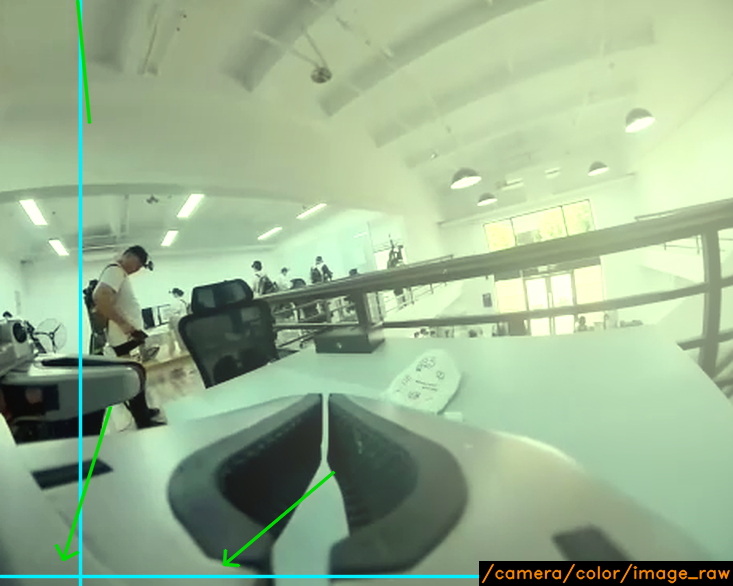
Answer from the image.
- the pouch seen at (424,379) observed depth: 1.7 ft
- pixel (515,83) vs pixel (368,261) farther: pixel (368,261)
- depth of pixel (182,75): 5.2 ft
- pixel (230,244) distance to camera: 16.7 ft
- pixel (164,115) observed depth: 5.1 ft
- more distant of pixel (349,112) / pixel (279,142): pixel (349,112)
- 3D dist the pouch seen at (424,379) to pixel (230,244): 19.1 ft
